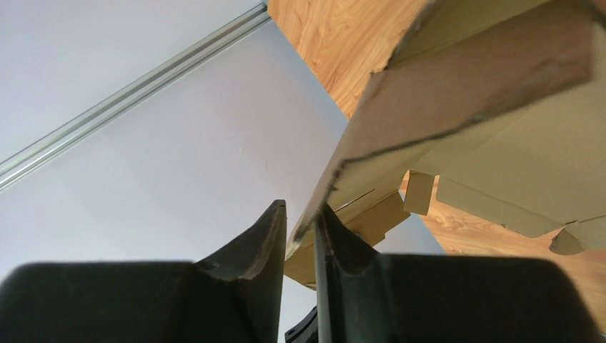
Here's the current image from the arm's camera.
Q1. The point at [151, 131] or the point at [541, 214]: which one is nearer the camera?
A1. The point at [541, 214].

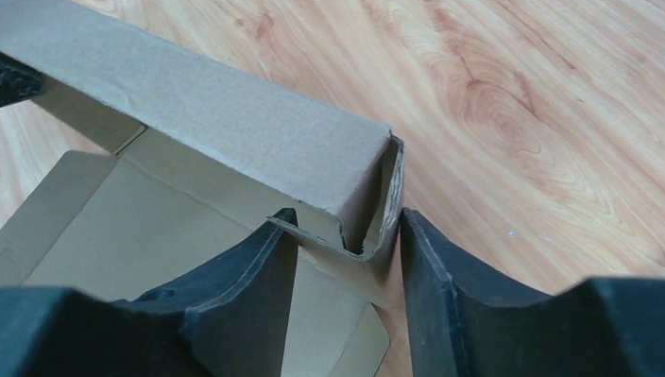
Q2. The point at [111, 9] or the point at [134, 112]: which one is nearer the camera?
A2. The point at [134, 112].

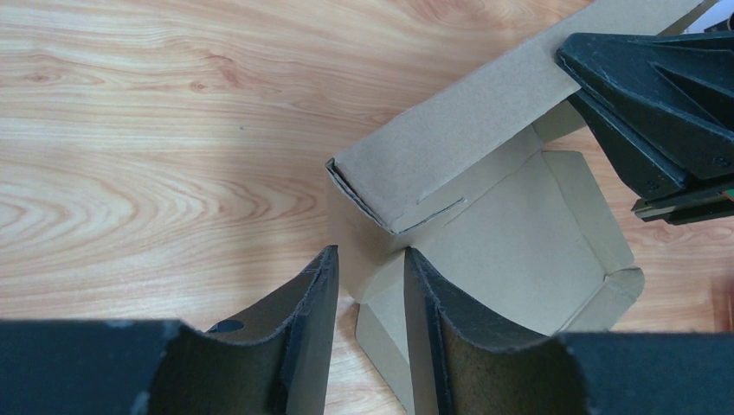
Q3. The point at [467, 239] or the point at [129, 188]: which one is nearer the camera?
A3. The point at [129, 188].

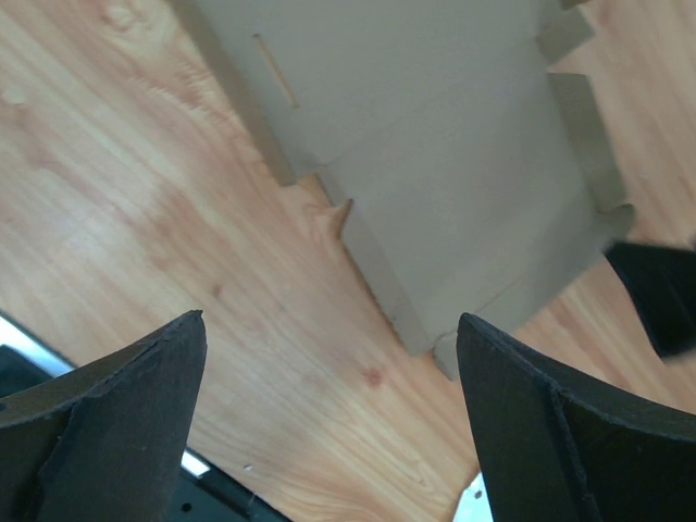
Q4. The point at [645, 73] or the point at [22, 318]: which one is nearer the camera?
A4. The point at [22, 318].

